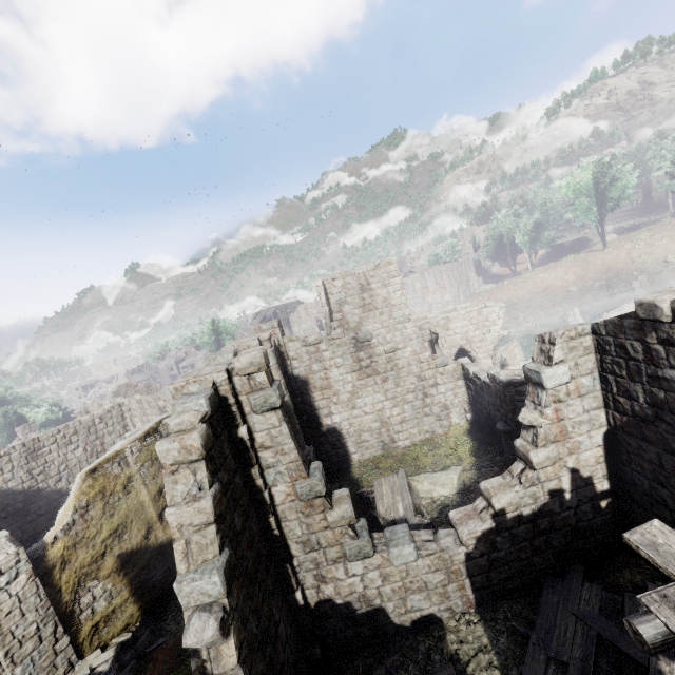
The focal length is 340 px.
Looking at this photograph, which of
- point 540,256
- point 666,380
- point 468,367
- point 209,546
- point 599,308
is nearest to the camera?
point 209,546

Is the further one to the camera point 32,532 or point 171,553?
point 32,532

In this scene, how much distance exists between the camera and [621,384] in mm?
7613

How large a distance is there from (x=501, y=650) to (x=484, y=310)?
18007mm

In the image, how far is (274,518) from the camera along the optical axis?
26.2 feet

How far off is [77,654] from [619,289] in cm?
5374

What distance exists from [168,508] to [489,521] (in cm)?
746

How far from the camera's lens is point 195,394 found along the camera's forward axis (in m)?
6.91

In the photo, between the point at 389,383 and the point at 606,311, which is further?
the point at 606,311

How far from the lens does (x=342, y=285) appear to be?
21.7 meters

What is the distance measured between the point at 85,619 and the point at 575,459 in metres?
15.7

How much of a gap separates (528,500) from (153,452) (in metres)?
13.1

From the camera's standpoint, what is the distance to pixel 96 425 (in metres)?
20.7

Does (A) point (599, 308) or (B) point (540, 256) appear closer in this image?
(A) point (599, 308)

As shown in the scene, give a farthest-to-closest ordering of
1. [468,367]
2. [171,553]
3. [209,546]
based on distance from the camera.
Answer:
[468,367] > [171,553] > [209,546]

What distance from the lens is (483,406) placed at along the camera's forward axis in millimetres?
16078

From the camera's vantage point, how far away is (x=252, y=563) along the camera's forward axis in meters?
6.73

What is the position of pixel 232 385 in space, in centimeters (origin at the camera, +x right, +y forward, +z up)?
(-240, 771, -110)

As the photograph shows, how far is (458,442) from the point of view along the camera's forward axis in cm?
1552

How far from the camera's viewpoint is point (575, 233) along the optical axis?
77.0 meters

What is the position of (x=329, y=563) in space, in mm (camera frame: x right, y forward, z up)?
(-197, 8422, -5645)

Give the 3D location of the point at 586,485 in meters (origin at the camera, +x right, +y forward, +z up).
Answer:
(6.33, 8.57, -3.76)

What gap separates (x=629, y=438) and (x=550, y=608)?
175 inches
